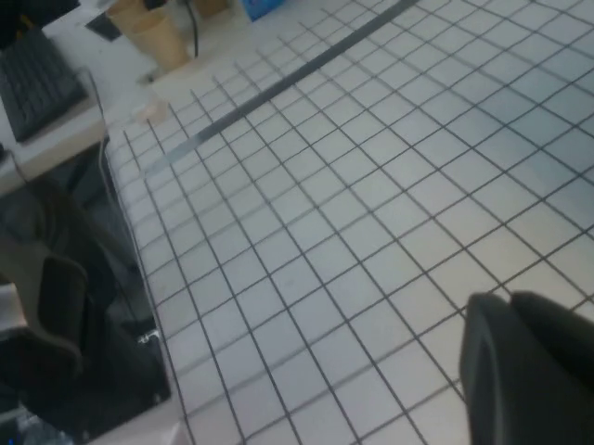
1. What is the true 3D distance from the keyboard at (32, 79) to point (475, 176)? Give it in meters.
0.765 metres
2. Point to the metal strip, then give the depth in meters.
(278, 88), 0.742 metres
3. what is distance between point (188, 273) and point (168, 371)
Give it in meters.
0.107 metres
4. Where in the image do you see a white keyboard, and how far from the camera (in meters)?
I'd need a view that shows the white keyboard, and this one doesn't.
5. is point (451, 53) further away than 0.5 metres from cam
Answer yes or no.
yes
